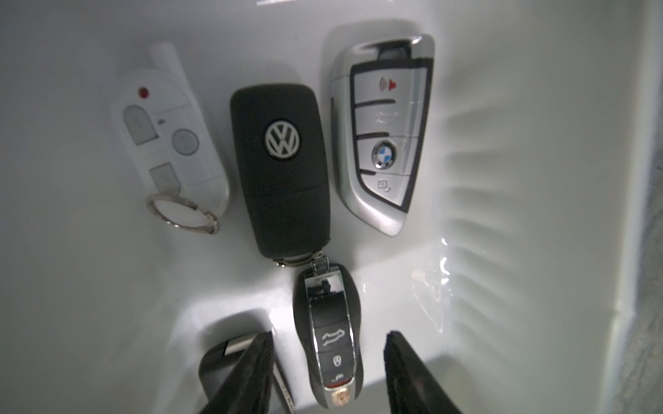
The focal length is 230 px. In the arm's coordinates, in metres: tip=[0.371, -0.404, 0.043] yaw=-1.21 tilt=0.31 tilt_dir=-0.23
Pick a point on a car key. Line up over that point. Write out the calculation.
Car key: at (328, 344)
Where the gripper would land: (325, 331)
Gap right in the picture ≈ 0.001 m
Gap up in the picture ≈ -0.006 m
Picture right, in the arm's axes = (cos(yaw), sin(yaw)) = (cos(-1.21), sin(-1.21)) = (0.353, -0.936)
Picture up, in the arm's axes = (-sin(yaw), cos(yaw)) = (0.936, 0.353)
Move = gap right · picture right + gap up · picture up = 0.001 · (0.353, -0.936) + (-0.006) · (0.936, 0.353) = (-0.005, -0.003) m
Target = tip + move = (0.371, -0.404) + (-0.005, -0.003) = (0.366, -0.407) m
Length of the move = √((-0.005)² + (-0.003)²) = 0.006 m
Lined up already (within 0.02 m)? 0.006 < 0.02, so yes
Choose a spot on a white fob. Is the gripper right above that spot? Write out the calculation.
White fob: at (168, 144)
Where the gripper would land: (325, 331)
Gap right in the picture ≈ -0.061 m
Gap up in the picture ≈ 0.074 m
Picture right, in the arm's axes = (cos(yaw), sin(yaw)) = (cos(-1.21), sin(-1.21)) = (0.353, -0.936)
Picture up, in the arm's axes = (-sin(yaw), cos(yaw)) = (0.936, 0.353)
Move = gap right · picture right + gap up · picture up = -0.061 · (0.353, -0.936) + 0.074 · (0.936, 0.353) = (0.048, 0.083) m
Target = tip + move = (0.371, -0.404) + (0.048, 0.083) = (0.419, -0.321) m
Length of the move = √(0.048² + 0.083²) = 0.096 m
Lined up (within 0.02 m)? 0.096 ≥ 0.02, so no
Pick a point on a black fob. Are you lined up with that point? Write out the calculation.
Black fob: at (284, 171)
Where the gripper would land: (325, 331)
Gap right in the picture ≈ -0.015 m
Gap up in the picture ≈ 0.065 m
Picture right, in the arm's axes = (cos(yaw), sin(yaw)) = (cos(-1.21), sin(-1.21)) = (0.353, -0.936)
Picture up, in the arm's axes = (-sin(yaw), cos(yaw)) = (0.936, 0.353)
Move = gap right · picture right + gap up · picture up = -0.015 · (0.353, -0.936) + 0.065 · (0.936, 0.353) = (0.056, 0.037) m
Target = tip + move = (0.371, -0.404) + (0.056, 0.037) = (0.427, -0.367) m
Length of the move = √(0.056² + 0.037²) = 0.067 m
Lined up (within 0.02 m)? 0.067 ≥ 0.02, so no
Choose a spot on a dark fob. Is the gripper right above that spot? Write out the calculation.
Dark fob: at (221, 361)
Where the gripper would land: (325, 331)
Gap right in the picture ≈ -0.048 m
Gap up in the picture ≈ -0.018 m
Picture right, in the arm's axes = (cos(yaw), sin(yaw)) = (cos(-1.21), sin(-1.21)) = (0.353, -0.936)
Picture up, in the arm's axes = (-sin(yaw), cos(yaw)) = (0.936, 0.353)
Move = gap right · picture right + gap up · picture up = -0.048 · (0.353, -0.936) + (-0.018) · (0.936, 0.353) = (-0.034, 0.039) m
Target = tip + move = (0.371, -0.404) + (-0.034, 0.039) = (0.337, -0.365) m
Length of the move = √((-0.034)² + 0.039²) = 0.052 m
Lined up (within 0.02 m)? 0.052 ≥ 0.02, so no
